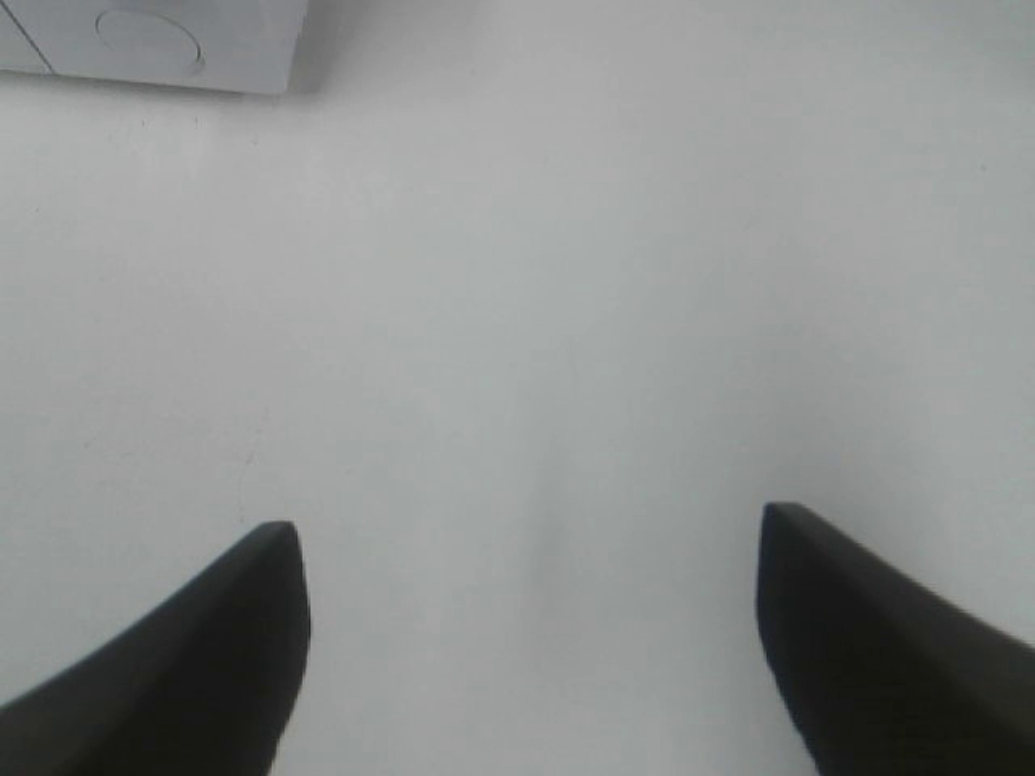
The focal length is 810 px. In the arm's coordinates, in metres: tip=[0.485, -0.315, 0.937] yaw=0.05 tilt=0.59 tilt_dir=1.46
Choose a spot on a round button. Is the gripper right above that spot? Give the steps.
Round button: at (152, 44)
Going straight down, the gripper lands at: (451, 551)
Gap right in the image ≈ -0.113 m
Gap up in the image ≈ 0.181 m
Image right, in the arm's axes = (cos(yaw), sin(yaw)) = (cos(0.05), sin(0.05)) = (0.999, 0.050)
Image up, in the arm's axes = (-sin(yaw), cos(yaw)) = (-0.050, 0.999)
Move = gap right × image right + gap up × image up = -0.113 × (0.999, 0.050) + 0.181 × (-0.050, 0.999) = (-0.122, 0.175) m
Goal = tip + move = (0.485, -0.315) + (-0.122, 0.175) = (0.363, -0.140) m
Length of the move = √((-0.122)² + 0.175²) = 0.213 m
Lined up (within 0.02 m)? 0.213 ≥ 0.02, so no
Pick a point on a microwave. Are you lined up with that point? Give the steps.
Microwave: at (206, 44)
Going straight down, the gripper lands at: (451, 551)
Gap right in the image ≈ -0.093 m
Gap up in the image ≈ 0.180 m
Image right, in the arm's axes = (cos(yaw), sin(yaw)) = (cos(0.05), sin(0.05)) = (0.999, 0.050)
Image up, in the arm's axes = (-sin(yaw), cos(yaw)) = (-0.050, 0.999)
Move = gap right × image right + gap up × image up = -0.093 × (0.999, 0.050) + 0.180 × (-0.050, 0.999) = (-0.102, 0.175) m
Goal = tip + move = (0.485, -0.315) + (-0.102, 0.175) = (0.383, -0.140) m
Length of the move = √((-0.102)² + 0.175²) = 0.203 m
Lined up (within 0.02 m)? 0.203 ≥ 0.02, so no
